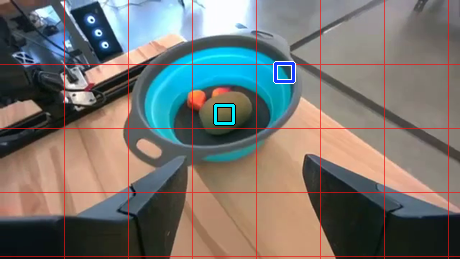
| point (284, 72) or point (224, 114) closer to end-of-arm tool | point (224, 114) |
